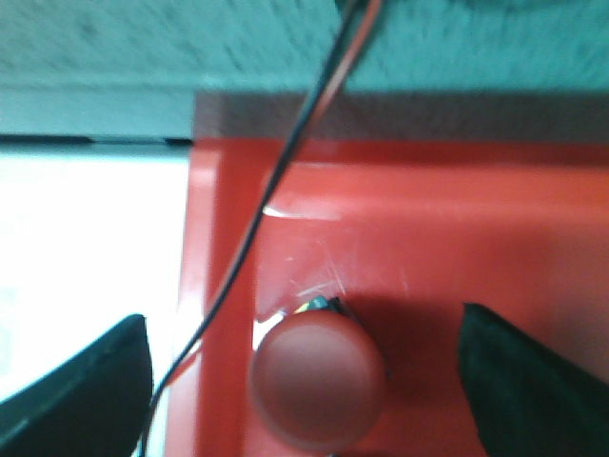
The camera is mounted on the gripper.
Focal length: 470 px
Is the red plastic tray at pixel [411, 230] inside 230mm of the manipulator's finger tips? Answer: Yes.
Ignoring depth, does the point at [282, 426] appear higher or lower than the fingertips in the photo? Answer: Lower.
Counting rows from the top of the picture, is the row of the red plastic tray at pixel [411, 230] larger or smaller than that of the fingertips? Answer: Smaller.
